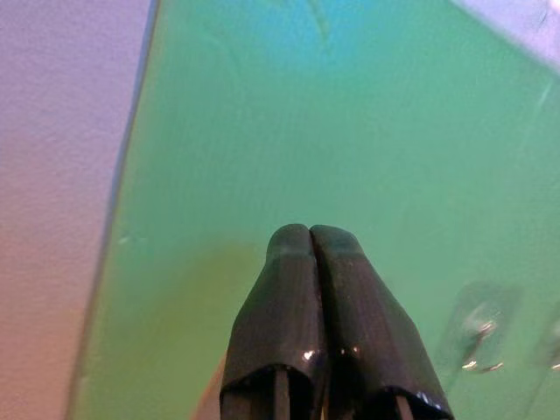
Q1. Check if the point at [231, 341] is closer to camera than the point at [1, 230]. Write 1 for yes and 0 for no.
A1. 1

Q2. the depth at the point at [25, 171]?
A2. 13.0 centimeters

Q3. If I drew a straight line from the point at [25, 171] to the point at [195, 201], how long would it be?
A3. 6.2 centimeters

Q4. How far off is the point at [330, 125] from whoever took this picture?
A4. 15.5 centimeters

